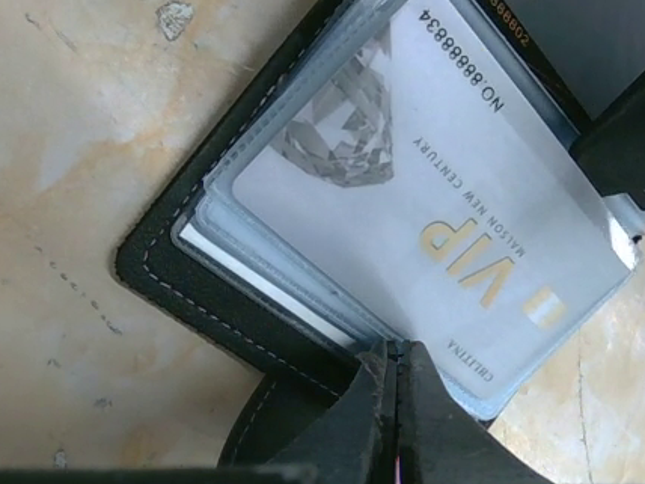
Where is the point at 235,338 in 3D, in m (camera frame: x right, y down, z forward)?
(-0.017, 0.020, 0.133)

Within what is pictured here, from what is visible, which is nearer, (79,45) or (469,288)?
(79,45)

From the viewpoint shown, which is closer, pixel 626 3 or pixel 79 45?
pixel 79 45

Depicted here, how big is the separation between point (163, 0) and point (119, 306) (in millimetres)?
58

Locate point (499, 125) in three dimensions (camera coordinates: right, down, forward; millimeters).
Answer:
(39, -25, 140)

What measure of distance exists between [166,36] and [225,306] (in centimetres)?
5.3

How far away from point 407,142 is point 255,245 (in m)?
0.04

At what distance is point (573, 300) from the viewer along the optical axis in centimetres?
15.5

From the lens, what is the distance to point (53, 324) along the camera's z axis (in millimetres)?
122

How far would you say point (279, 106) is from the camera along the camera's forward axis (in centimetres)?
12.9

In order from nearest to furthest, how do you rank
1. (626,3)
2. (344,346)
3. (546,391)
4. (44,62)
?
(44,62) < (344,346) < (626,3) < (546,391)

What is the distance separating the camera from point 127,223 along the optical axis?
0.13 meters

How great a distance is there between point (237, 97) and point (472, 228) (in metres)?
0.06

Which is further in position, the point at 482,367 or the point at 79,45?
the point at 482,367

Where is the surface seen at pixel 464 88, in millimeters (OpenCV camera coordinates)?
(30, -32, 136)

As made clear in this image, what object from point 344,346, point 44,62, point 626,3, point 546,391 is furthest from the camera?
point 546,391

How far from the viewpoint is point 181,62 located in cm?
13.0

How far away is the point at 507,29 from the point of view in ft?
0.47

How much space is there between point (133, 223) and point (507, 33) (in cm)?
8.8

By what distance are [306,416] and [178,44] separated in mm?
80

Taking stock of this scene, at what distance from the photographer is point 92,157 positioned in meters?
0.12

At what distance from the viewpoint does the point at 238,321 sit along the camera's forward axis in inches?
5.23

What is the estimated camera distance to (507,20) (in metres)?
0.14
